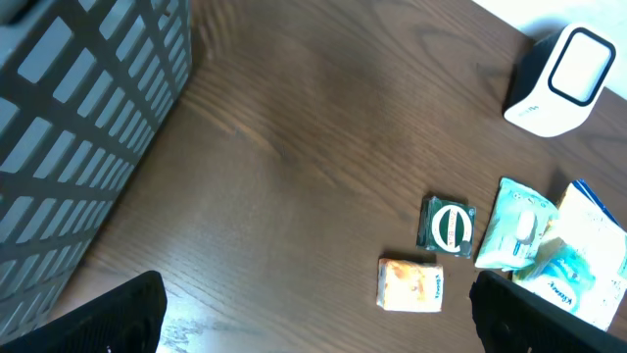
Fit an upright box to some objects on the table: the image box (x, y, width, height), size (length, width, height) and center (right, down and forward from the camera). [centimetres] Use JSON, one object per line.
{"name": "dark green square packet", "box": [417, 197, 59, 61], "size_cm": [6.7, 6.2, 2.5], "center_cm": [16.0, 6.2, 39.2]}

